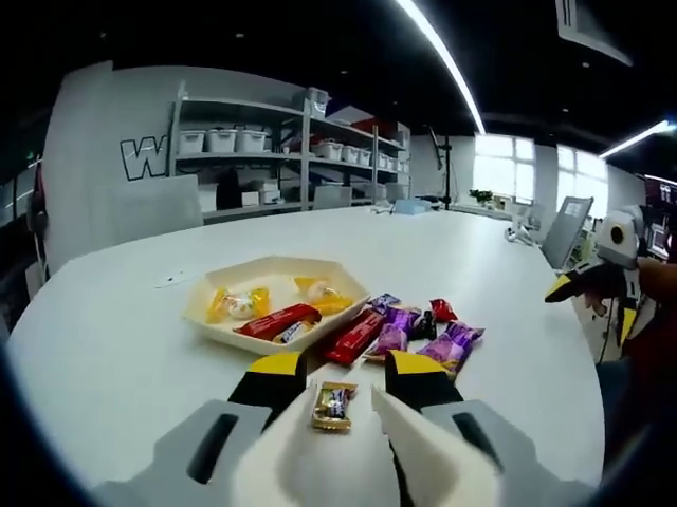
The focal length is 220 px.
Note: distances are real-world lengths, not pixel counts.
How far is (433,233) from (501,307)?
0.487m

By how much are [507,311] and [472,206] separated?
10.727 feet

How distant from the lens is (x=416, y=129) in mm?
4763

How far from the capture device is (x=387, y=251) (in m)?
0.495

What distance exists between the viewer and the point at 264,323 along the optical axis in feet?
0.619

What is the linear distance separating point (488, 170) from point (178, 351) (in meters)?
5.885

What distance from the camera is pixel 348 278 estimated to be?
0.273 m

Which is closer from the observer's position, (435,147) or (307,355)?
(307,355)

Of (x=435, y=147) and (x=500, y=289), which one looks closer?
(x=500, y=289)

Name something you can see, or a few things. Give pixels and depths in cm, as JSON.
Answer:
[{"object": "cream tray", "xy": [206, 306], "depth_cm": 22.2}, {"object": "small gold-wrapped candy", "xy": [333, 407], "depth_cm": 12.0}, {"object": "red bar", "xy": [358, 336], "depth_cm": 19.0}]

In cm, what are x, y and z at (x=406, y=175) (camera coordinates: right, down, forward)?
(134.6, -167.3, 441.7)

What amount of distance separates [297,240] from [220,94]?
2547 millimetres

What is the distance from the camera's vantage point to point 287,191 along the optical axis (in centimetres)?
288.4

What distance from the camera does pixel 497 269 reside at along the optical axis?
0.386 meters

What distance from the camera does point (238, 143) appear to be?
5.874ft

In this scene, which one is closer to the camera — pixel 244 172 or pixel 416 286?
pixel 416 286

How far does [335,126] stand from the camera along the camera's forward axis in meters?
2.603

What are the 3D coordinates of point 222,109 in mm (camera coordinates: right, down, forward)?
(-1171, -1408, 1589)
